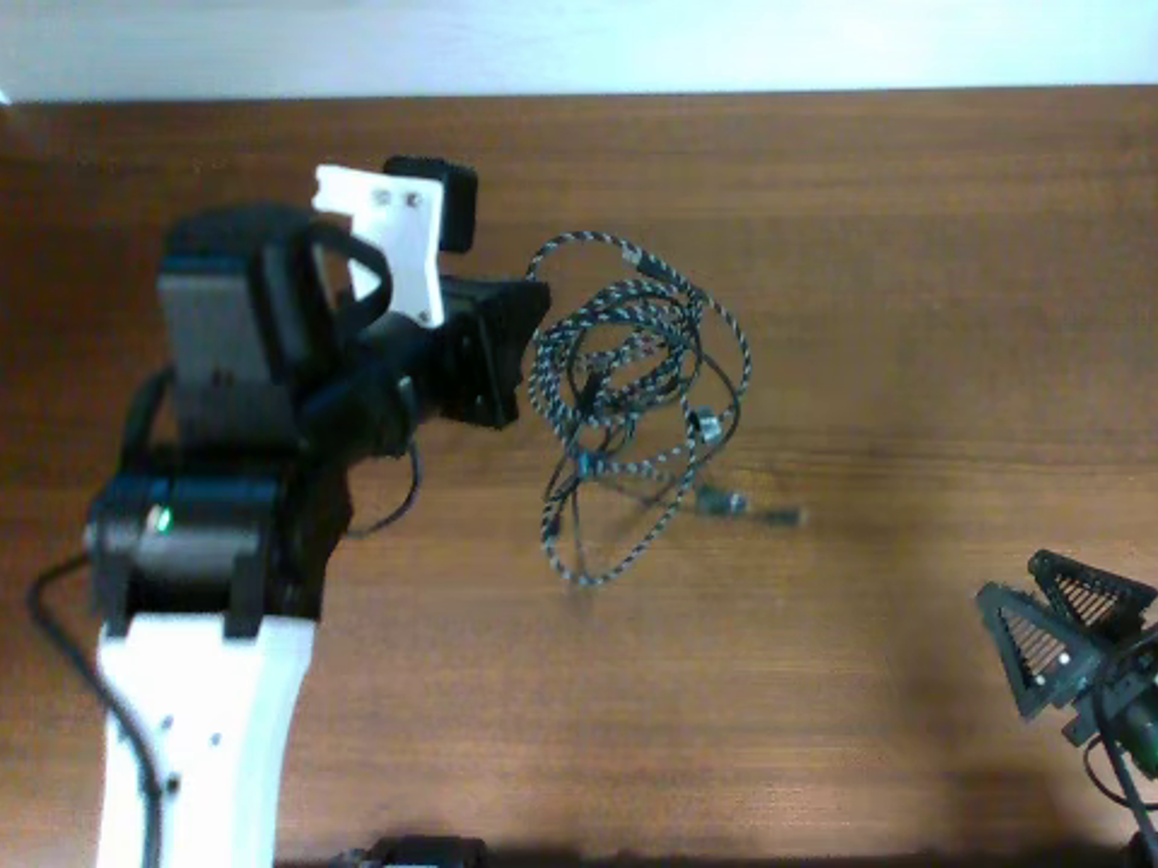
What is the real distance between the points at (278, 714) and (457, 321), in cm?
19.9
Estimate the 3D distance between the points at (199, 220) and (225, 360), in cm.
6.9
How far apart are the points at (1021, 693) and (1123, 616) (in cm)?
11.9
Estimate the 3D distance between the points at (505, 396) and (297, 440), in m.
0.116
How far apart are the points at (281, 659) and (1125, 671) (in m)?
0.449
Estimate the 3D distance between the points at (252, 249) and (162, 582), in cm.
13.2
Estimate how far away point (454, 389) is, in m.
0.551
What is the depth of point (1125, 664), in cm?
62.7
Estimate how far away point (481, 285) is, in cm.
56.0
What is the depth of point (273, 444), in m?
0.457
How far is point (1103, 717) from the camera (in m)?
0.634
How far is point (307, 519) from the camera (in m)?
0.429
